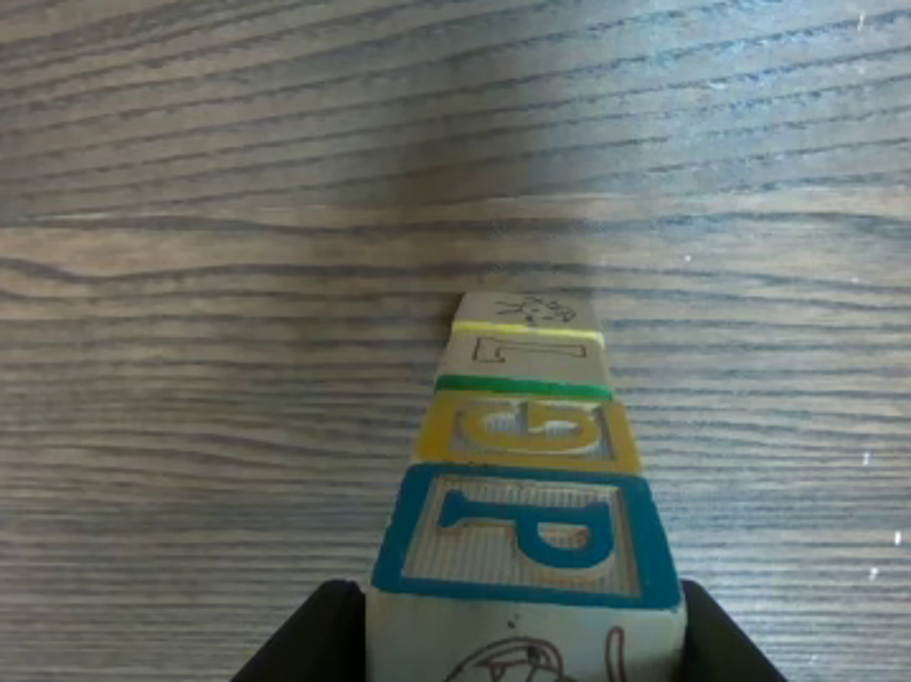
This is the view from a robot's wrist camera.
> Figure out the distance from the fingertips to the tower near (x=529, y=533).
Approx. 15 mm.
